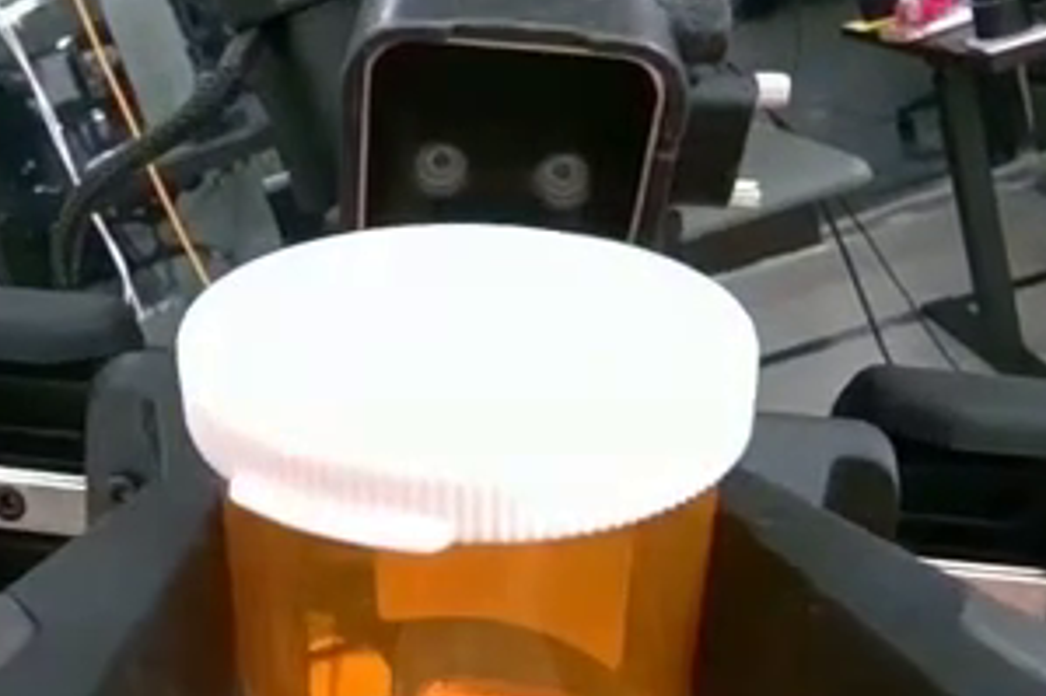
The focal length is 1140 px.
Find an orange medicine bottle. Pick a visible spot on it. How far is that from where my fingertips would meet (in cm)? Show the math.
Where the fingertips would meet: at (469, 492), depth ≈ 10.9 cm
Orange medicine bottle: at (470, 386), depth ≈ 8.6 cm
Forward = object depth - fingertip depth = 8.6 - 10.9 = -2.3 cm
Right of the fingertips ≈ -0.2 cm
Down from the fingertips ≈ -1.2 cm
Total distance = √(forward² + right² + down²) = √((-2.3)² + (-0.2)² + (-1.2)²) = 2.6 cm
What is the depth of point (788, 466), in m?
0.159
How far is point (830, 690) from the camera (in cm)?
7.4
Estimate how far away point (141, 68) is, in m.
3.720
